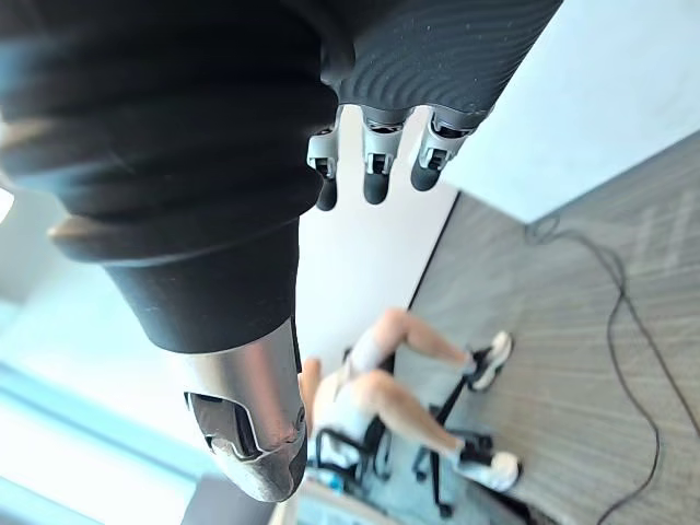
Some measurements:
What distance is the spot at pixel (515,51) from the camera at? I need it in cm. Approximately 7.7 centimeters.
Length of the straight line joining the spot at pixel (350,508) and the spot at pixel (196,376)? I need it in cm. I'd say 120.6 centimeters.
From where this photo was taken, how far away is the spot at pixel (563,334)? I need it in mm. Depth: 1092 millimeters.
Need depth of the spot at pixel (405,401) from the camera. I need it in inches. Roughly 45.5 inches from the viewpoint.
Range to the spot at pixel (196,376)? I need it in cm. It's about 6.5 centimeters away.
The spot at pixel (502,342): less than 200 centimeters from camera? Yes.
